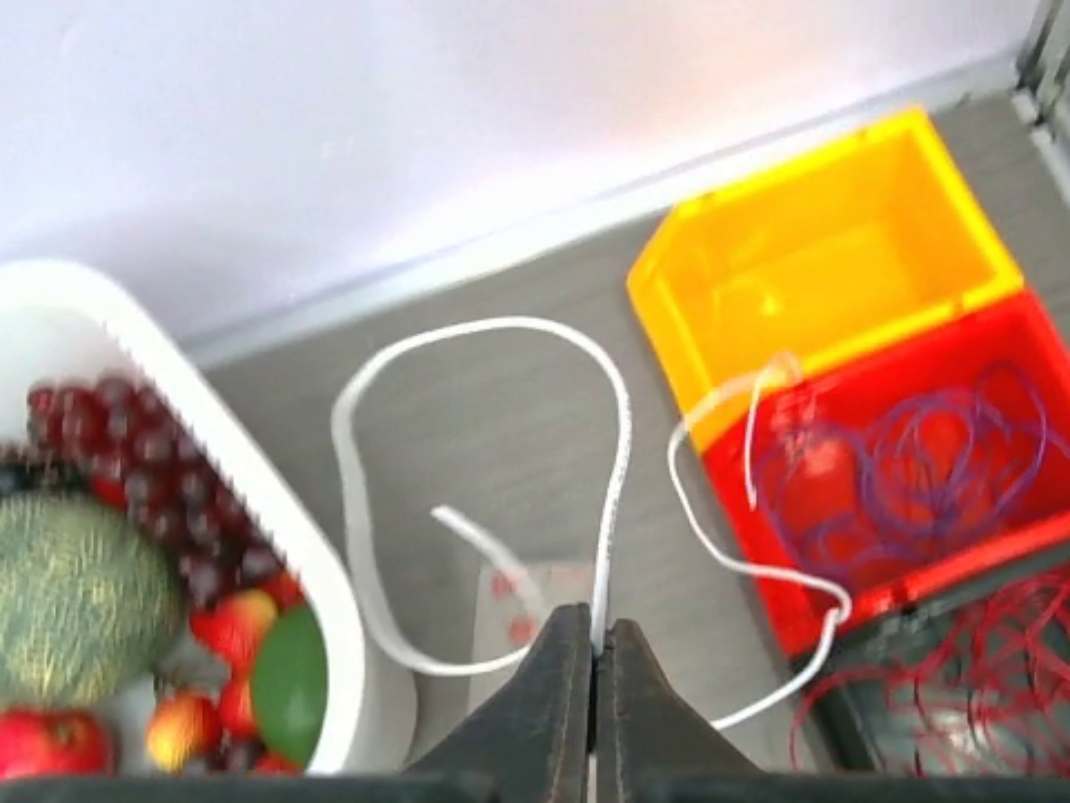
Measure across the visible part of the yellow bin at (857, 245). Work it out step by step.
True span ≈ 18.5 cm
Edges: (646, 331), (973, 197)
Span in the image = √((973 − 646)² + (331 − 197)²) = 353 px
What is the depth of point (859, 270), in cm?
52.7
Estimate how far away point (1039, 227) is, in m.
0.521
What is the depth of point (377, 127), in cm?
48.6
